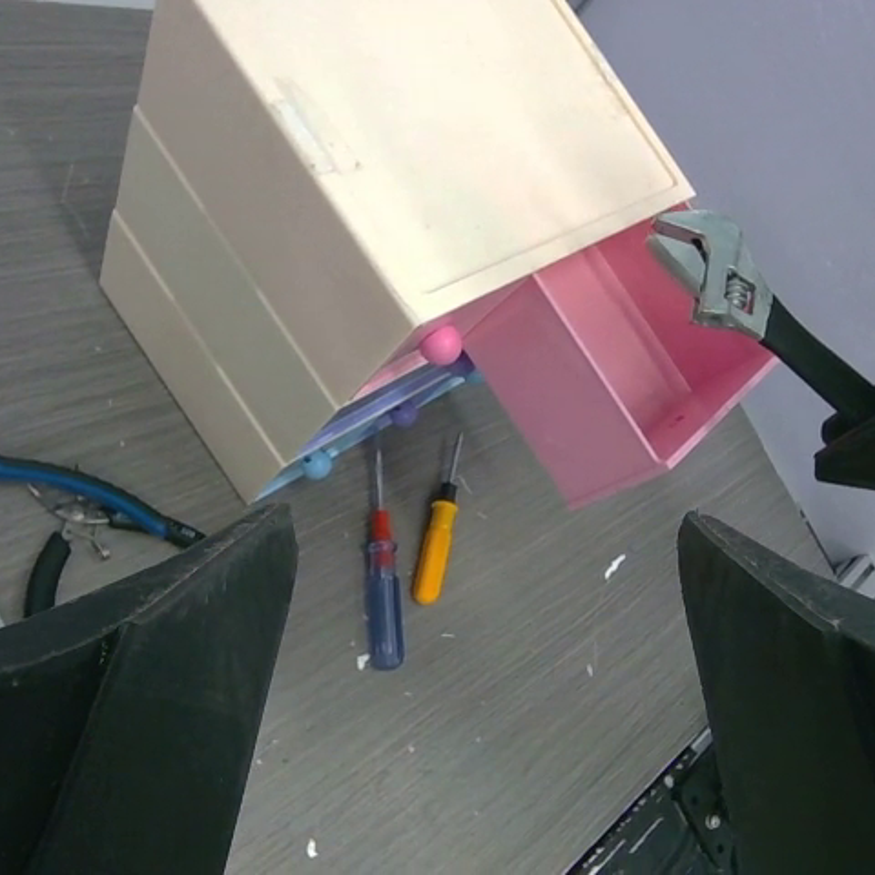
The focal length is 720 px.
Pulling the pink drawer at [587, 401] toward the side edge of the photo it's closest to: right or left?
right
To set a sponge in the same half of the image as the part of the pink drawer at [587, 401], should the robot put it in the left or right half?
right
